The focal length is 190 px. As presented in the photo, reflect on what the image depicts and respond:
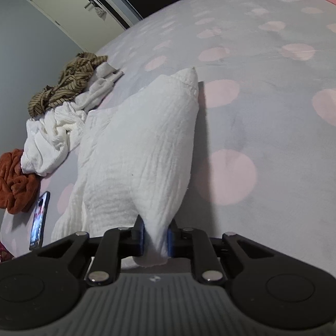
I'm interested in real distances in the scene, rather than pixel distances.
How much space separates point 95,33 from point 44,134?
2262 millimetres

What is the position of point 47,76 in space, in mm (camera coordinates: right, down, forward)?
(-1346, -1054, 1705)

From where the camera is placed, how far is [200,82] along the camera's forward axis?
31.9cm

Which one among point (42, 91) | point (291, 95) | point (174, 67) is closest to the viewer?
point (291, 95)

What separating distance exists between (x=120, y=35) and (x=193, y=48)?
3.881 feet

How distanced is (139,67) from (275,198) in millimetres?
517

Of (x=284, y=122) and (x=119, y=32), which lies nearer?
(x=284, y=122)

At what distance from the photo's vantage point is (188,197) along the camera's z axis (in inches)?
8.54

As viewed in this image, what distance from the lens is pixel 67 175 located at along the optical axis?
1.347 feet

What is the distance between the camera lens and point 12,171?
51.1 centimetres

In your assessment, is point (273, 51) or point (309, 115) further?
point (273, 51)

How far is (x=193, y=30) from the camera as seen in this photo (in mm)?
494

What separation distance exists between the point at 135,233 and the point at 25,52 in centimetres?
245.4

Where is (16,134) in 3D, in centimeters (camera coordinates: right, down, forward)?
(-139.1, -32.8, 137.1)

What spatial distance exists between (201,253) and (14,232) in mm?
711

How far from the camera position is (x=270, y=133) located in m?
0.20

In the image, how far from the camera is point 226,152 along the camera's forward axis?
220mm

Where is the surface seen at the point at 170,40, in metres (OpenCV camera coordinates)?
(0.015, -0.416, 0.535)

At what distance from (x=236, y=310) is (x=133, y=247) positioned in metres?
0.06

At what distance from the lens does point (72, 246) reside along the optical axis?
2.68 inches

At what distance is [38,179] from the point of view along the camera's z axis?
500 millimetres

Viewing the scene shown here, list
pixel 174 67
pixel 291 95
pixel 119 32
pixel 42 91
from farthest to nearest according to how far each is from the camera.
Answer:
1. pixel 119 32
2. pixel 42 91
3. pixel 174 67
4. pixel 291 95

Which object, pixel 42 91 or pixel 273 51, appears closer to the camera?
pixel 273 51
